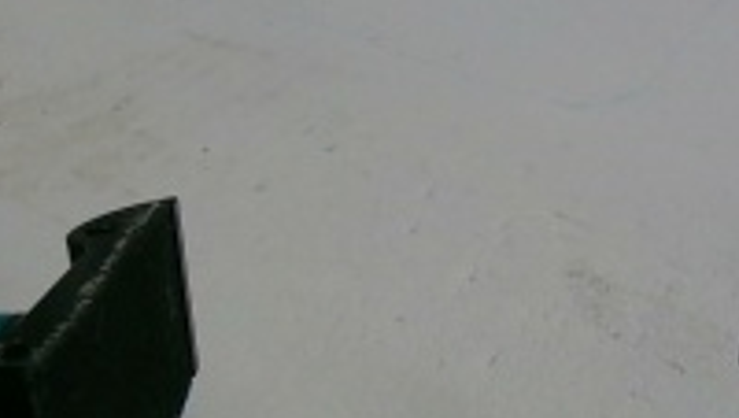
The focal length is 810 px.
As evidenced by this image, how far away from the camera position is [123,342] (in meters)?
0.09

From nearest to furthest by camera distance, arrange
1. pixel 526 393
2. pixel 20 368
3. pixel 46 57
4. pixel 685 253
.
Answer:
1. pixel 20 368
2. pixel 526 393
3. pixel 685 253
4. pixel 46 57

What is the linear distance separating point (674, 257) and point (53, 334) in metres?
0.21

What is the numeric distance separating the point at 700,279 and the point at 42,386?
209 mm

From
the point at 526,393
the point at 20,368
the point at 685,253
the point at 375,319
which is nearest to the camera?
the point at 20,368

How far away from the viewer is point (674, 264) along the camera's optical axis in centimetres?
24.1

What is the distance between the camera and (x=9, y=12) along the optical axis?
0.38 metres

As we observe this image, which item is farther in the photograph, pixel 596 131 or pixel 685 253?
pixel 596 131

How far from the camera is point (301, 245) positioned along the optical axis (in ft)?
0.81

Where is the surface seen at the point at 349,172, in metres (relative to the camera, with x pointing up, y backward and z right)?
(0.012, -0.279, -0.007)

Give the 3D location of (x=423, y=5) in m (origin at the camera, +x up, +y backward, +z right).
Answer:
(0.094, -0.386, 0.026)

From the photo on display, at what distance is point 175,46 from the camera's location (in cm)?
35.3

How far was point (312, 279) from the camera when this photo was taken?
0.774ft

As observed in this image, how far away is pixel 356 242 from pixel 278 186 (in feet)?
0.13

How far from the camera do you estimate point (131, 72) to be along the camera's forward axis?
334mm

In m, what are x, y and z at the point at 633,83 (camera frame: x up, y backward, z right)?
(0.050, -0.328, 0.108)

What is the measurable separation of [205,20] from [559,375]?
24.3cm

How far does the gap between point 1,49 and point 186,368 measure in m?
0.28

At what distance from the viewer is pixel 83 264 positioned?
0.09 meters

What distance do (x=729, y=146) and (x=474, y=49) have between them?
0.11 metres

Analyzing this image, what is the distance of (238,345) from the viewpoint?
8.45 inches

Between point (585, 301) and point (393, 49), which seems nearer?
point (585, 301)

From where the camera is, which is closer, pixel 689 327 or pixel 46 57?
pixel 689 327
